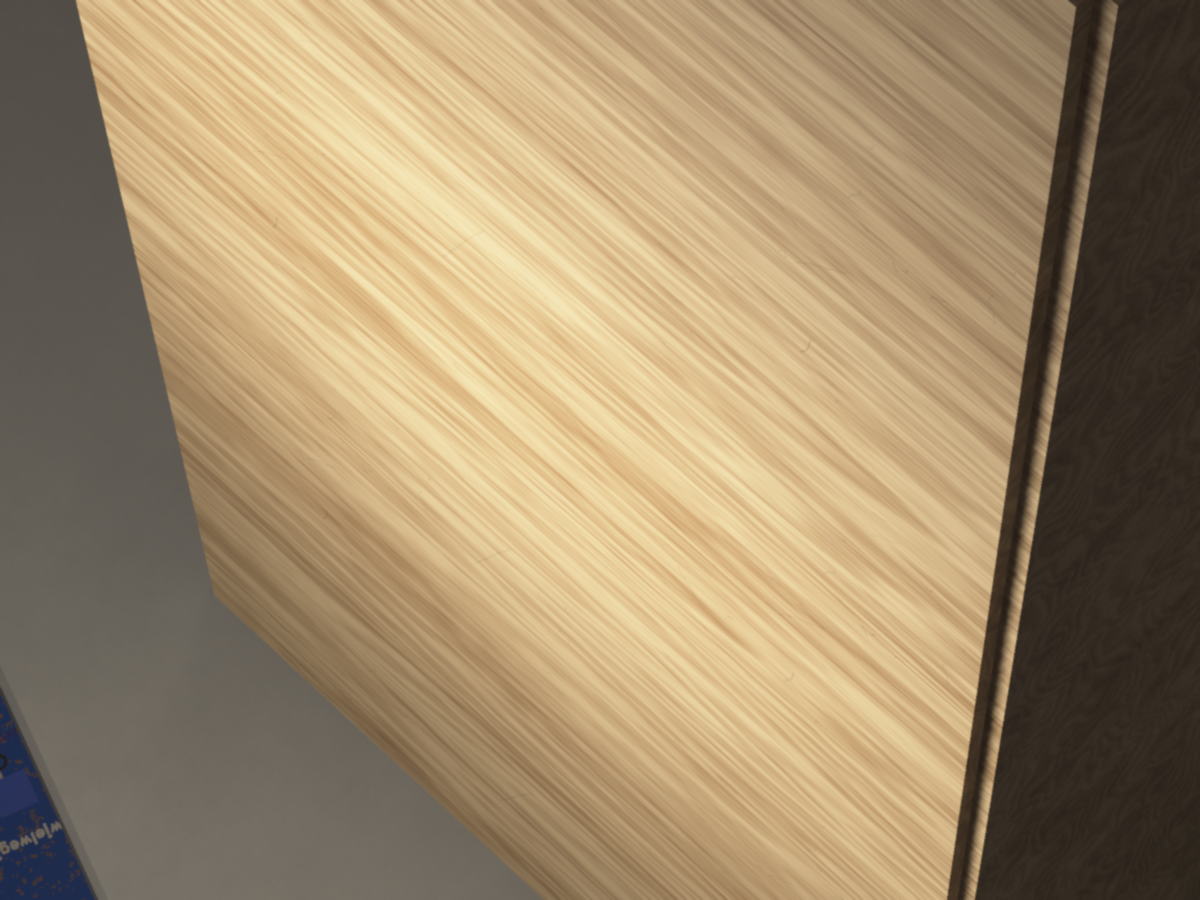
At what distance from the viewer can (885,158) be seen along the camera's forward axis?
651 millimetres

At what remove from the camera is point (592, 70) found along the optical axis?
71.0cm

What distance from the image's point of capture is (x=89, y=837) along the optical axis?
1.11m

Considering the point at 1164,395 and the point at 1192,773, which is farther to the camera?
the point at 1192,773

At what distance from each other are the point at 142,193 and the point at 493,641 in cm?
12.1

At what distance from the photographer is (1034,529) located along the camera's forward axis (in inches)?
28.21

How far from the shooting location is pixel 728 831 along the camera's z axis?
945mm

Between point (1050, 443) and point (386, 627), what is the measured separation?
1.203 feet

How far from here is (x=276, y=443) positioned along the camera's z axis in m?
1.00

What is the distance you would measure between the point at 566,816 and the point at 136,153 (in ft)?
0.64

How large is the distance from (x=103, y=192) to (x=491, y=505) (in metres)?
0.30

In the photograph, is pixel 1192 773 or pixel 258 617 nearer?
pixel 1192 773

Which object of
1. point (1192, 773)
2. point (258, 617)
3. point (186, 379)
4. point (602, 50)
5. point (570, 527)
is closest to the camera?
point (602, 50)

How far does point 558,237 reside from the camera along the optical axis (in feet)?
2.54

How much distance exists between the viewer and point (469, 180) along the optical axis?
0.79 m

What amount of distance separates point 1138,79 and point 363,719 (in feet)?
1.76

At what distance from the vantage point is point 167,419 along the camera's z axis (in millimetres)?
1158

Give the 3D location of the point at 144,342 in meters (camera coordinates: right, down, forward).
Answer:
(-0.114, -0.027, 1.168)

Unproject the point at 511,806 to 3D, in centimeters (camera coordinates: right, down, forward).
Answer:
(-2.0, 8.1, 106.4)

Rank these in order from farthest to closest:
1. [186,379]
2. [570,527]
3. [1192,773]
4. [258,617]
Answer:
[258,617]
[186,379]
[1192,773]
[570,527]

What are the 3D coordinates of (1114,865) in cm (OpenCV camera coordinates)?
(10.4, 8.4, 95.1)

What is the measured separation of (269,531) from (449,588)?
9.1 cm

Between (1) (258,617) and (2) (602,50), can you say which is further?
(1) (258,617)
